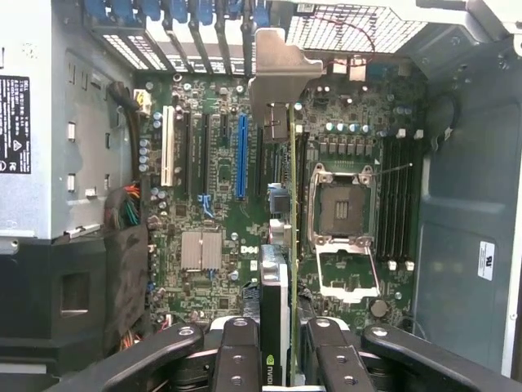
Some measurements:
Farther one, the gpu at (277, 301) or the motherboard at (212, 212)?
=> The motherboard sits farther back.
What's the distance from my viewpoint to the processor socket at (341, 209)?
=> The depth is 0.367 meters.
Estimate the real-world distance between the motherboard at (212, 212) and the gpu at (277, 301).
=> Straight line: 0.250 meters.
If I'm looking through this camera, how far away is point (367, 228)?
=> The camera is 0.371 meters from point (367, 228).
